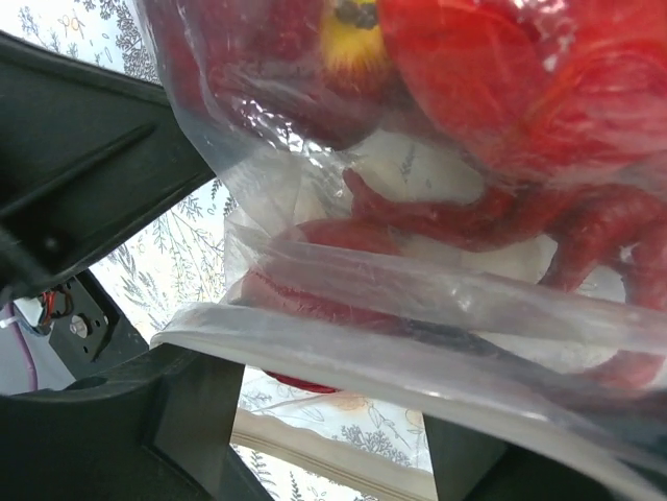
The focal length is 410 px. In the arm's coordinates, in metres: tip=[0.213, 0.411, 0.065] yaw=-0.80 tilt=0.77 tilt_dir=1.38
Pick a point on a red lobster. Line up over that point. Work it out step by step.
Red lobster: pixel (549, 88)
Going straight down, the gripper lands at: (381, 272)
Offset right in the image ≈ 0.065 m
Offset up in the image ≈ 0.070 m
Image right, in the arm's axes = (cos(yaw), sin(yaw)) = (cos(-0.80), sin(-0.80)) = (0.697, -0.717)
Image up, in the arm's axes = (-sin(yaw), cos(yaw)) = (0.717, 0.697)
Move = offset right × image right + offset up × image up = 0.065 × (0.697, -0.717) + 0.070 × (0.717, 0.697) = (0.095, 0.002) m
Target = tip + move = (0.213, 0.411) + (0.095, 0.002) = (0.308, 0.413) m
Distance to move = √(0.095² + 0.002²) = 0.095 m
Already lined up (within 0.02 m)? 0.095 ≥ 0.02, so no
